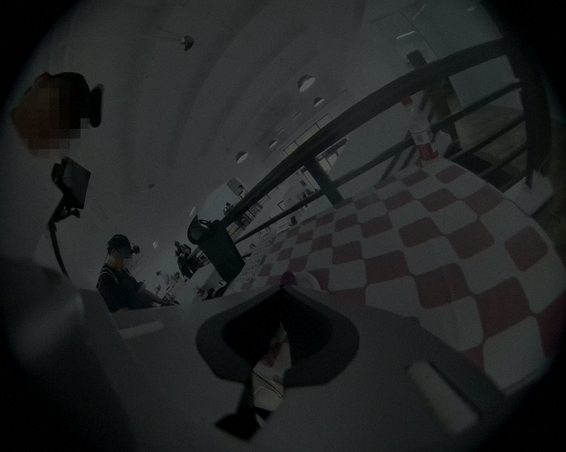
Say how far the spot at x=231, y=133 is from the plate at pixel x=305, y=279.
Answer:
557.5 centimetres.
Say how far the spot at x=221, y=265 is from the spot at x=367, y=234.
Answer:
118.9 centimetres.
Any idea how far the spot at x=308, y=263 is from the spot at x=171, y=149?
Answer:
469.1 centimetres.
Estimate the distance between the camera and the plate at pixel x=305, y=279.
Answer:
37.4 centimetres.
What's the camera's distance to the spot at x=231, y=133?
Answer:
425.6 centimetres.
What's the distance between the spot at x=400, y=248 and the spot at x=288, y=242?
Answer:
46.7 centimetres.
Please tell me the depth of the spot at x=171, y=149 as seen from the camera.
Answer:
288.6 centimetres.
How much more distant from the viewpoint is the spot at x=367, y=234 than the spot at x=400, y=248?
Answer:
10.1 centimetres.
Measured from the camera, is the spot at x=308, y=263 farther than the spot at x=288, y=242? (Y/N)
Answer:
N.
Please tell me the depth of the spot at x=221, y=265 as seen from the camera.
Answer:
113.6 centimetres.
